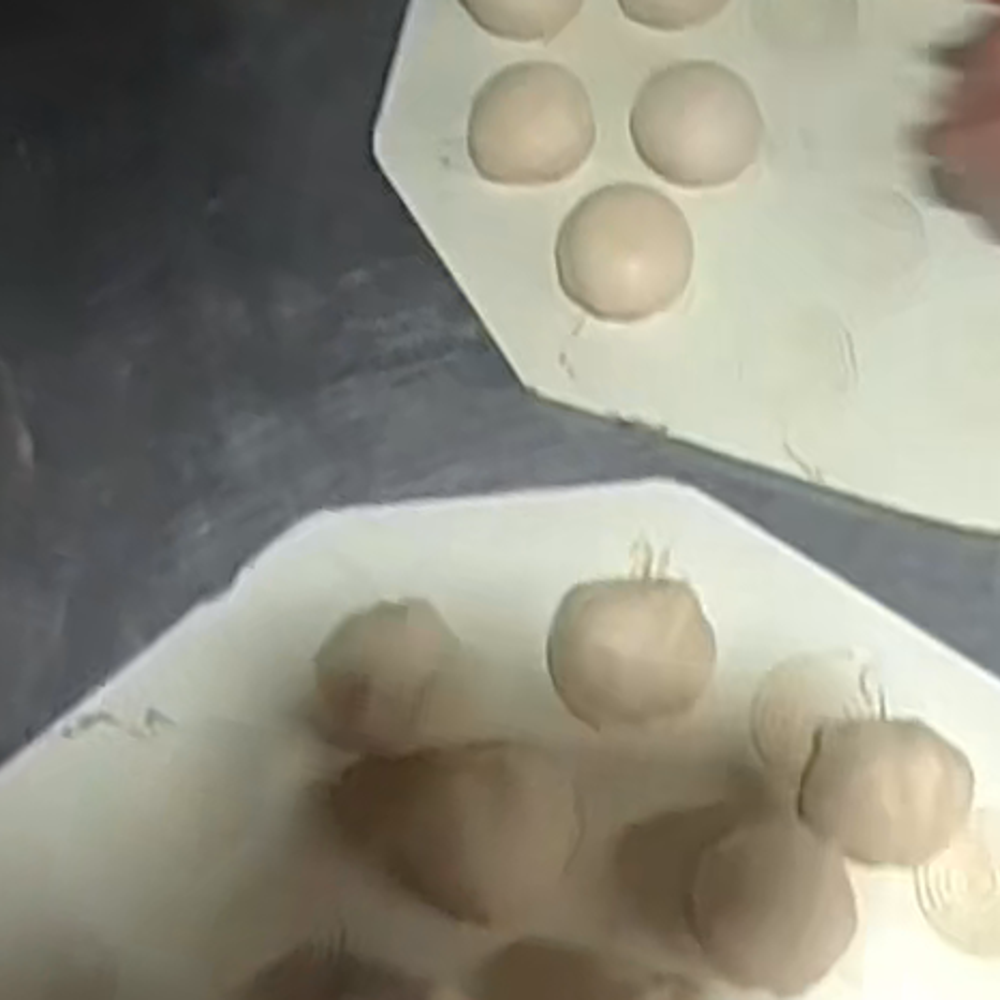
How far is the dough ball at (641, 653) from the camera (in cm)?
46.1
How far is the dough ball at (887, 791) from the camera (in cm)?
44.2
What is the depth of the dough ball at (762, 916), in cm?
42.4
